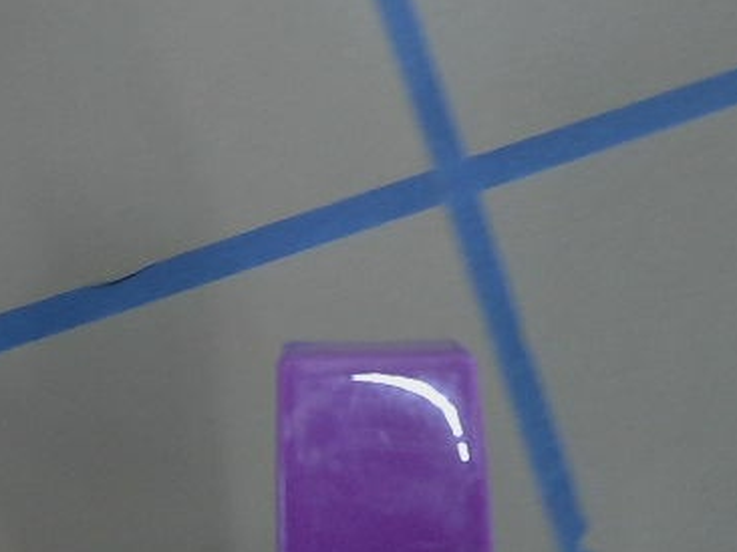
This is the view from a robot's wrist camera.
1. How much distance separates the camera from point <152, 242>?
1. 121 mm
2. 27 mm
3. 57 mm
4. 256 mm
4. 256 mm
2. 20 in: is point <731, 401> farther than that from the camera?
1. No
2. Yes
1. No
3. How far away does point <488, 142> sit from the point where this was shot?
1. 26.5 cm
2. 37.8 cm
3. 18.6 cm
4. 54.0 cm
1. 26.5 cm
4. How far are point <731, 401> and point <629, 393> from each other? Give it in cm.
2.9 cm.
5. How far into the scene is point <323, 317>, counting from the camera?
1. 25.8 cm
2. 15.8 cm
1. 25.8 cm
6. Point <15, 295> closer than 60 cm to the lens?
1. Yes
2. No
1. Yes
